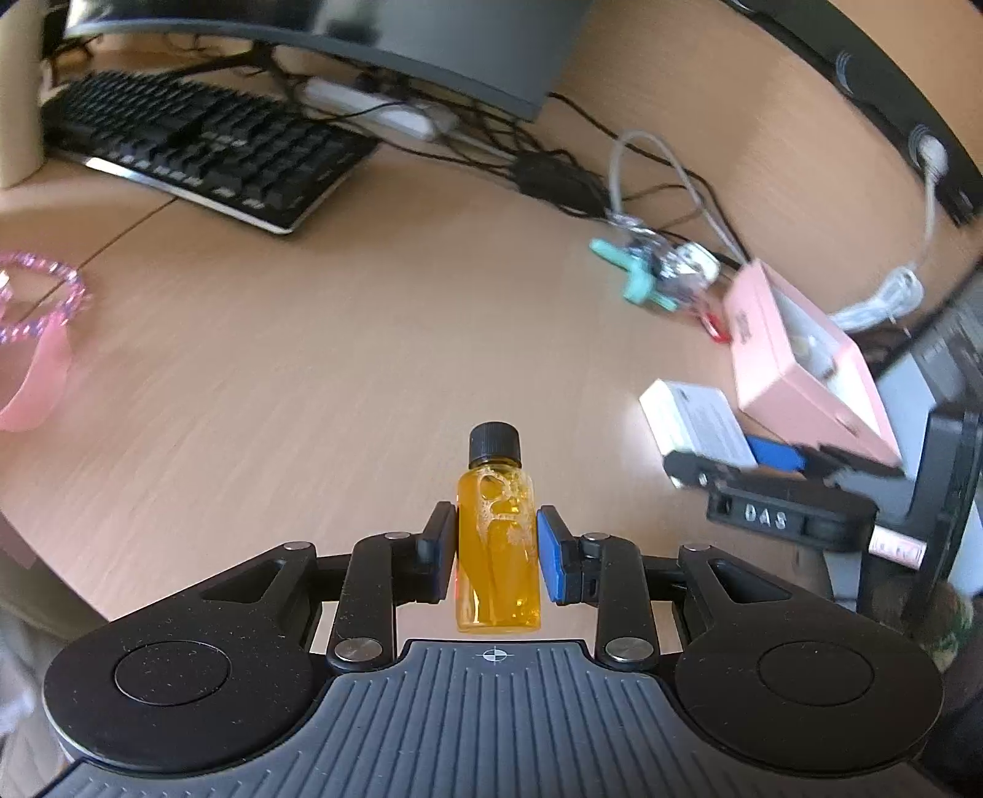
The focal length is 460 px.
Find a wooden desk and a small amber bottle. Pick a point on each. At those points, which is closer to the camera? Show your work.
Wooden desk: at (295, 344), depth ≈ 23.0 cm
Small amber bottle: at (498, 556), depth ≈ 11.7 cm
Comparison: 11.7 < 23.0
Answer: small amber bottle
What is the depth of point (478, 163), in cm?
42.2
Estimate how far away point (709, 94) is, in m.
0.377
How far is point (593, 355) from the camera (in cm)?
31.8
